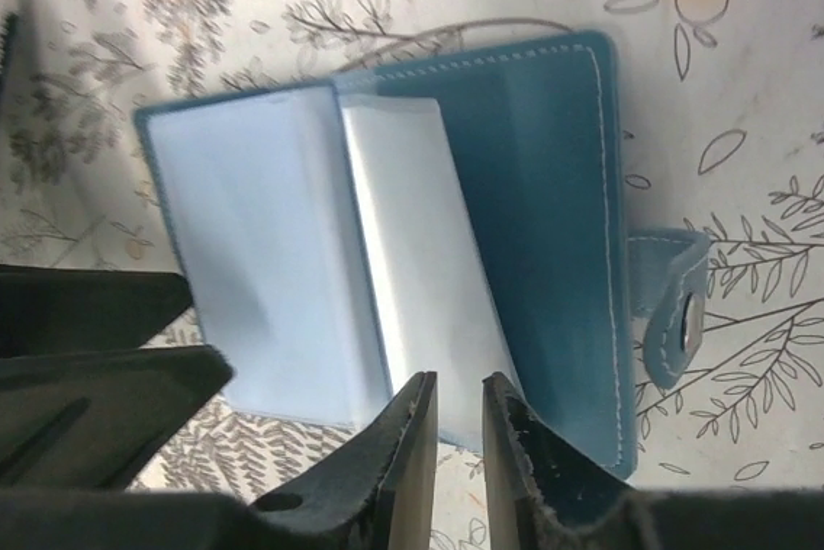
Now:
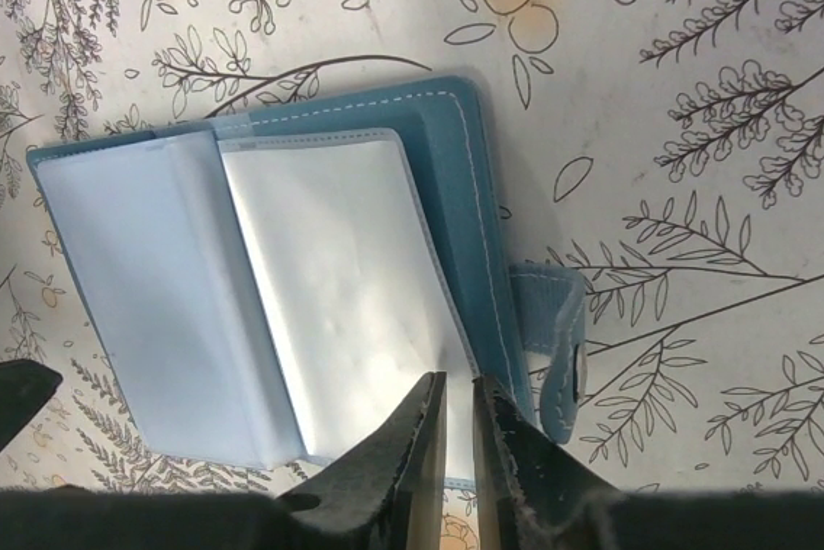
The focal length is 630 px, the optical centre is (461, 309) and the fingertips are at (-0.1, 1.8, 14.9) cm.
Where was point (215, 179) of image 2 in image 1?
[333, 134]
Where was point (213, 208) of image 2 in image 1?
[329, 163]
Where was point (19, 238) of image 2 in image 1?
[111, 188]
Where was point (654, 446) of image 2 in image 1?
[769, 423]
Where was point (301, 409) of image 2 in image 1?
[395, 371]
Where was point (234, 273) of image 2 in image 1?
[343, 231]
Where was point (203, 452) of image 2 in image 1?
[282, 409]
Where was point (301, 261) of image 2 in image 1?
[411, 222]
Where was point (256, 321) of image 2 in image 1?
[359, 280]
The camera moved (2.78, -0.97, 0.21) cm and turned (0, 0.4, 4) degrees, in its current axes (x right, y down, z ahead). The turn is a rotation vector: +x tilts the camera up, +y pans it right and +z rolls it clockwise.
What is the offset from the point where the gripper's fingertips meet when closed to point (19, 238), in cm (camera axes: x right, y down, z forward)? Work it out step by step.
Match in image 1: (111, 188)
Lens distortion: small
Corrected for the turn = (111, 188) rotated by (0, -0.4, -4) degrees = (98, 212)
Parallax in x = 98 - 19 = 79 px
Pixels from centre = 98 - 461 = -363 px
Depth = (focal length · move right - pixels from centre · move ahead) / parallax = (630 · 2.78 - (-363) · 0.21) / 79 = (1751.4 - (-76.23)) / 79 = 1827.63 / 79 = 23.1 cm
Right of the camera ≈ -16.4 cm
Down from the camera ≈ -2.6 cm
From the fingertips = (right, down, depth) - fingertips = (-16.4, -2.6, 23.1) - (-0.1, 1.8, 14.9) = (-16.3, -4.4, 8.2) cm
Is that point where the fingertips would close? no
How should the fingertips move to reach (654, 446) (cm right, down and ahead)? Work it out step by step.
Match in image 1: (769, 423)
Lens distortion: small
Corrected for the turn = (769, 423) rotated by (0, -0.4, -4) degrees = (771, 401)
Parallax in x = 771 - 654 = 117 px
Pixels from centre = 771 - 461 = 310 px
Depth = (focal length · move right - pixels from centre · move ahead) / parallax = (630 · 2.78 - 310 · 0.21) / 117 = (1751.4 - 65.1) / 117 = 1686.3 / 117 = 14.4 cm
Right of the camera = (x - centre x) · depth / focal length = (654 - 461) · 14.4 / 630 = 4.4 cm
Down from the camera = (y - centre y) · depth / focal length = (446 - 309) · 14.4 / 630 = 3.1 cm
From the fingertips = (right, down, depth) - fingertips = (4.4, 3.1, 14.4) - (-0.1, 1.8, 14.9) = (4.5, 1.3, -0.5) cm
Is that point where the fingertips would close? maybe
